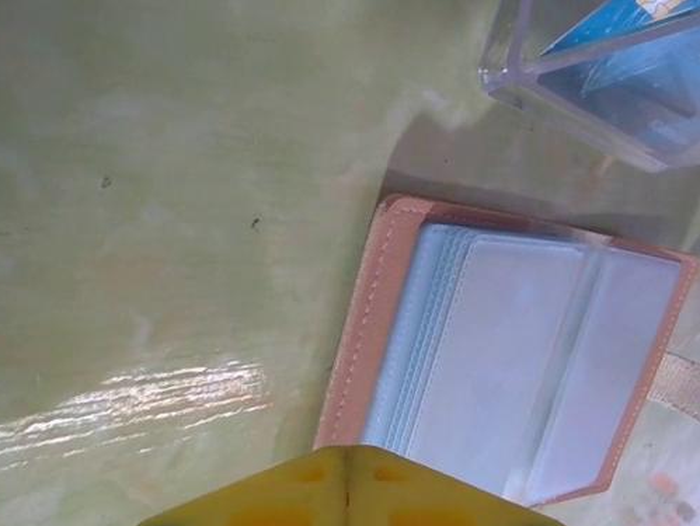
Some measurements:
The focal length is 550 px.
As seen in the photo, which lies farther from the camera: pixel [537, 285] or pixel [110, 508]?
That would be pixel [537, 285].
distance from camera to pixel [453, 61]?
Roughly 0.124 m from the viewpoint.
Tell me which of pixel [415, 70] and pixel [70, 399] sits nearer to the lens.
Pixel [70, 399], by the look of it.
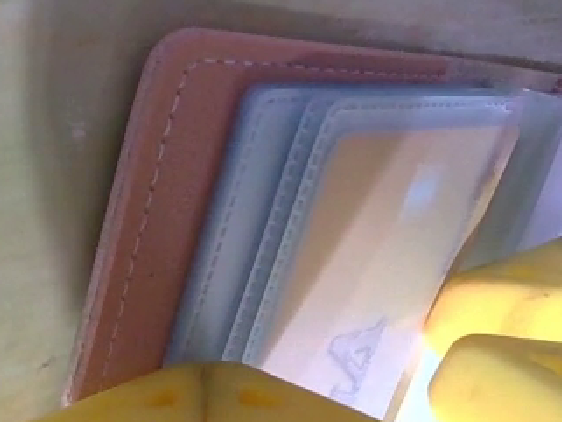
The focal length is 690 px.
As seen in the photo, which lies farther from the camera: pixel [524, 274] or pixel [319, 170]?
That would be pixel [524, 274].
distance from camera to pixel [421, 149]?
Roughly 0.105 m from the viewpoint.
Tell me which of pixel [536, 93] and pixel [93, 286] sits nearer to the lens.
Pixel [93, 286], by the look of it.
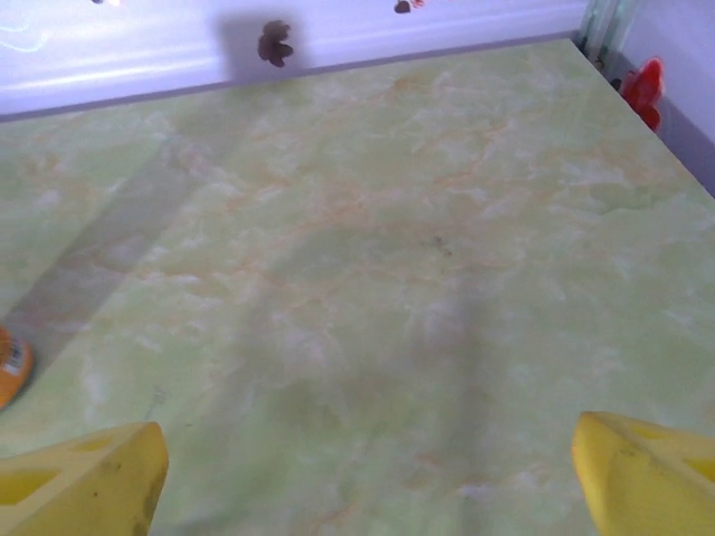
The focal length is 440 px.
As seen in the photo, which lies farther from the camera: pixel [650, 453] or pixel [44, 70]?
That would be pixel [44, 70].
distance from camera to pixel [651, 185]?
Roughly 0.298 m from the viewpoint.
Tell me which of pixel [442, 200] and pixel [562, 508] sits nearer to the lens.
Pixel [562, 508], by the look of it.
